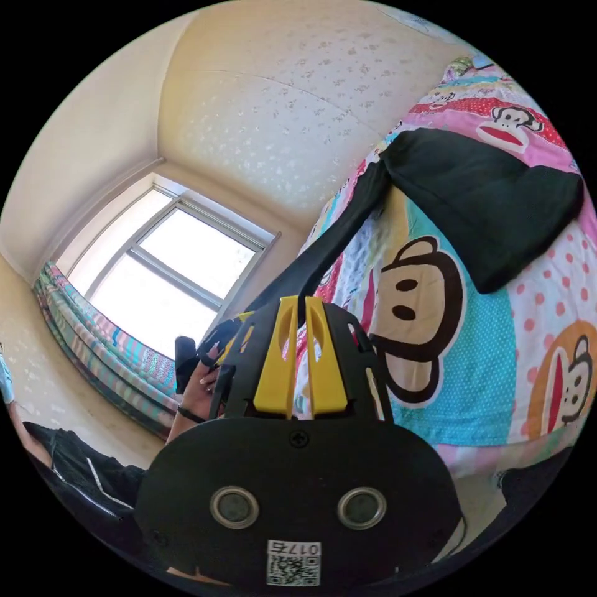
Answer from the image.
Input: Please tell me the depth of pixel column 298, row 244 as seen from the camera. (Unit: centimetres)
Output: Looks like 200.6 cm.
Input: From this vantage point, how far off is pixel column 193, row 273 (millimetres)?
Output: Depth: 1617 mm.
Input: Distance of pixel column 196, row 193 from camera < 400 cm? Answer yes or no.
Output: yes
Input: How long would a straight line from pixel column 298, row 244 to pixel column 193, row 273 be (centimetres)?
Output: 122.8 cm
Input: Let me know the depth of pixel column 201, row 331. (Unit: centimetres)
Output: Estimated at 147.4 cm.
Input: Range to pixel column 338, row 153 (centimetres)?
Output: Somewhere near 119.6 cm.
